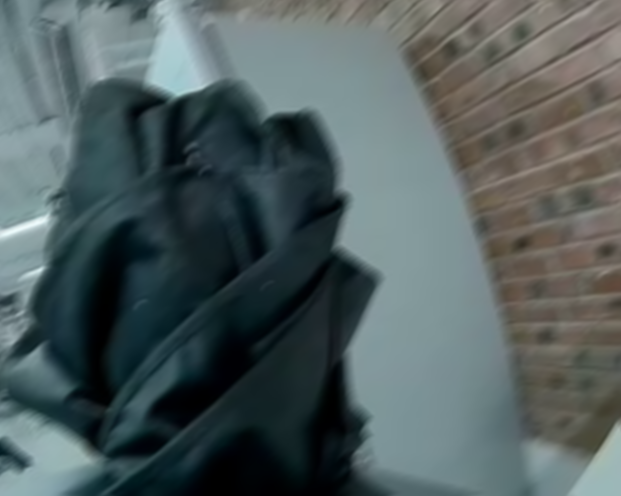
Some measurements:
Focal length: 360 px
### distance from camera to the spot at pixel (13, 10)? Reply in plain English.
Close to 1443 mm.

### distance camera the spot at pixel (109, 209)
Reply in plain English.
The spot at pixel (109, 209) sits about 78 mm away.

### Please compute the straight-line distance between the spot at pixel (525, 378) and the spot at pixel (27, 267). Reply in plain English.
I'd say 5000 mm.

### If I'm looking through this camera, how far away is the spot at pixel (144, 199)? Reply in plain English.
The spot at pixel (144, 199) sits about 80 mm away.

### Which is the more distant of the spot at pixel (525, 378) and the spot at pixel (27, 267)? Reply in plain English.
My answer is the spot at pixel (27, 267).

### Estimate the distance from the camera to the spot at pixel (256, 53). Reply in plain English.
Its depth is about 600 mm.

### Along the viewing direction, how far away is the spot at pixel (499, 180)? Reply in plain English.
The depth is 834 mm.

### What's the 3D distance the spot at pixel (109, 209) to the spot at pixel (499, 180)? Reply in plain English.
The distance is about 918 mm.

